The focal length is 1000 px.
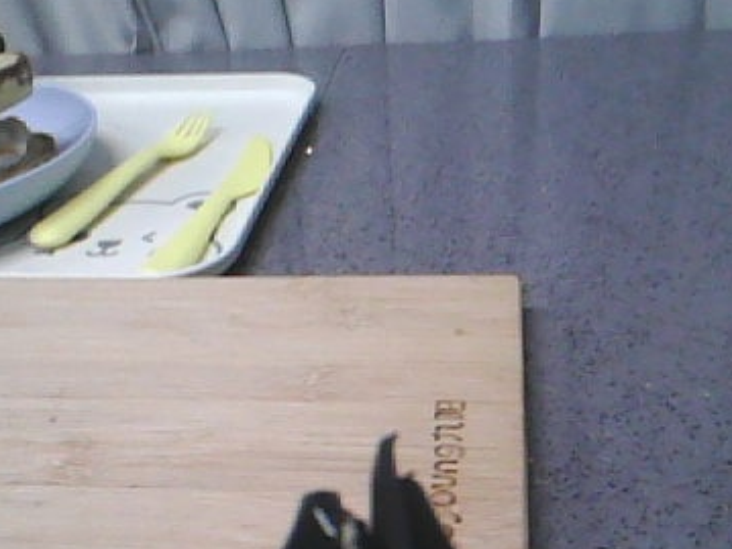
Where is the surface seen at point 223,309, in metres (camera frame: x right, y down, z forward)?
(-0.057, 0.014, 0.396)

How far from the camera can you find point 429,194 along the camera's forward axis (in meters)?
0.52

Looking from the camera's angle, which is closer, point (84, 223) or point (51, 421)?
point (51, 421)

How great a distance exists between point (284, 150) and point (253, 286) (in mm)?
154

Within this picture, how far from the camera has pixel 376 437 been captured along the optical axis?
1.046 ft

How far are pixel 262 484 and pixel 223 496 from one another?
12 mm

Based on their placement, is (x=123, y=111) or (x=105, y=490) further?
(x=123, y=111)

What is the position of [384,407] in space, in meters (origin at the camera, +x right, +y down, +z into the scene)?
(0.006, 0.044, 0.333)

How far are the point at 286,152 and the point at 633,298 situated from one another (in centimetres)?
21.8

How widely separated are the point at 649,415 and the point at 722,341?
5.7 cm

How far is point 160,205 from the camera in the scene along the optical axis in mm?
517

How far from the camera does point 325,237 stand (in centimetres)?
48.0

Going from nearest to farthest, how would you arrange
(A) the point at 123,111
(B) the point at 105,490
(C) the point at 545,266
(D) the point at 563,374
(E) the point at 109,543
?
1. (E) the point at 109,543
2. (B) the point at 105,490
3. (D) the point at 563,374
4. (C) the point at 545,266
5. (A) the point at 123,111

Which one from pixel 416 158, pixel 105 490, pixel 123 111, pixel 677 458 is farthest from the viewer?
pixel 123 111

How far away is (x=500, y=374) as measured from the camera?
34.5 cm

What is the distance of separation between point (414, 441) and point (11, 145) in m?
0.29

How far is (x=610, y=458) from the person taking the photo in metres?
0.33

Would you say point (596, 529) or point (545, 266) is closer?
point (596, 529)

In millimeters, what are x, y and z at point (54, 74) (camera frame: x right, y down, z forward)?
(-229, -147, 738)

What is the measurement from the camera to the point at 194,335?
380 millimetres

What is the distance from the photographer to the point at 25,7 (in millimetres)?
773

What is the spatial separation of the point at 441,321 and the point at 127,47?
488 millimetres

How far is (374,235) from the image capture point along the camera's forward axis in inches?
18.83
